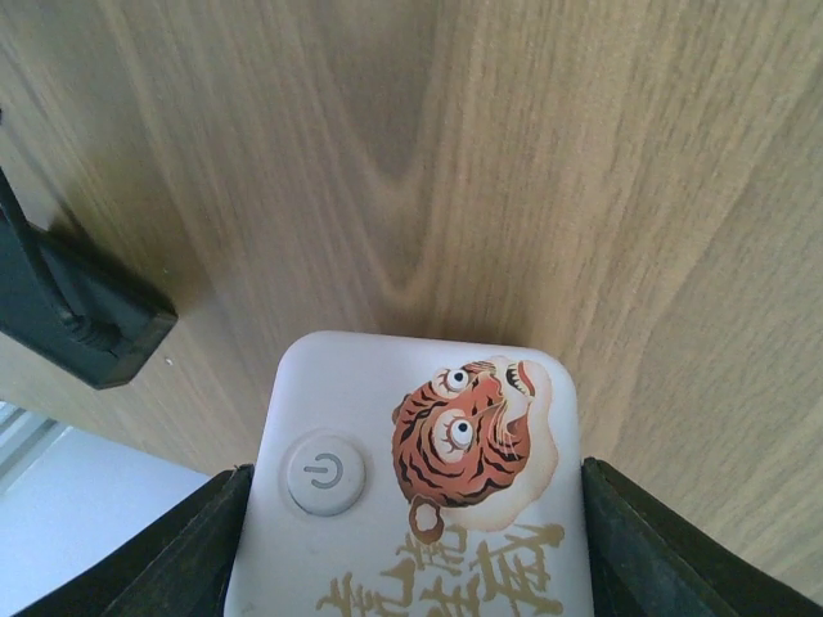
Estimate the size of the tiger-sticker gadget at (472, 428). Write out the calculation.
True span ≈ 2.6 cm
Edge pixels: (461, 366), (492, 531)
Apparent span = √((492 − 461)² + (531 − 366)²) = 168 px
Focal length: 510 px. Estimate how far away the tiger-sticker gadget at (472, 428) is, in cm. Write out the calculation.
Depth = focal length × true span ÷ apparent span = 510 × 2.6 ÷ 168 = 7.9 cm
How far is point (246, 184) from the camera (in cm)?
11.2
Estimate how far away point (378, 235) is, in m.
0.109
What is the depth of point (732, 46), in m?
0.065
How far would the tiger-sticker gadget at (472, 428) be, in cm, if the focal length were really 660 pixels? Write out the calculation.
Depth = focal length × true span ÷ apparent span = 660 × 2.6 ÷ 168 = 10.2 cm
